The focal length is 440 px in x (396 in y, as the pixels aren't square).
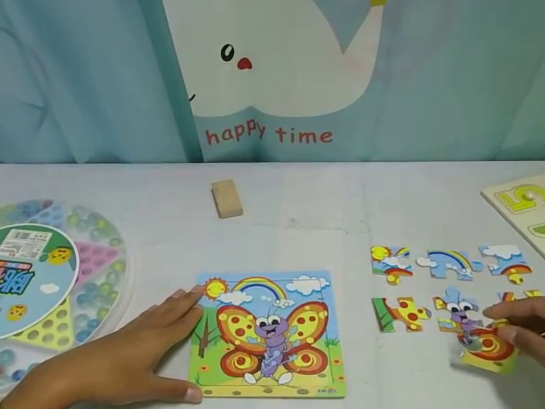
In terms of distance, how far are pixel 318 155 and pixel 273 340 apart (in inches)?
12.06

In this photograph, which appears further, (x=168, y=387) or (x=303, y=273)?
(x=303, y=273)

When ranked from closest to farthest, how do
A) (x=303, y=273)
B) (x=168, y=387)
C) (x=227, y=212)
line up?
(x=168, y=387)
(x=303, y=273)
(x=227, y=212)

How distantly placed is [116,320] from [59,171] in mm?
291

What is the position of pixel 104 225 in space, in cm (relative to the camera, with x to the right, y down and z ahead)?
(-21.2, 3.0, 53.4)

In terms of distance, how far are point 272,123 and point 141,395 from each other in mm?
395

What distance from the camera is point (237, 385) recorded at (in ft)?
1.317

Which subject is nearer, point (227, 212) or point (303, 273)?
point (303, 273)

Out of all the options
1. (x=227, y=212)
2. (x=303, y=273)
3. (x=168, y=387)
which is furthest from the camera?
(x=227, y=212)

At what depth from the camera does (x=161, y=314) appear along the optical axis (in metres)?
0.422

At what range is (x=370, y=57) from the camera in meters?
0.493

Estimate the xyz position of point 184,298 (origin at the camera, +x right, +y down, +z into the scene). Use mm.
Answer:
(-93, 110, 454)

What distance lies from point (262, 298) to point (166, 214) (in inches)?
7.15

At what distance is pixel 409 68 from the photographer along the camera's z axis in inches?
20.09

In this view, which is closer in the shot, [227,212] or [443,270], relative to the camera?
[443,270]

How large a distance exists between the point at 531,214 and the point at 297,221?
27.5cm

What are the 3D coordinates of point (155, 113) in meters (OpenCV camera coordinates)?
(-0.156, -0.134, 0.579)

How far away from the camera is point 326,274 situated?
1.599ft

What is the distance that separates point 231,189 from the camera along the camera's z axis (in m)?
0.573

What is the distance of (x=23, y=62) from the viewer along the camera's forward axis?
0.510 meters

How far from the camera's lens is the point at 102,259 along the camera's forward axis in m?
0.490

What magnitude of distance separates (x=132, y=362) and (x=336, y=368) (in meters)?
0.188

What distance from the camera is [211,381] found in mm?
403
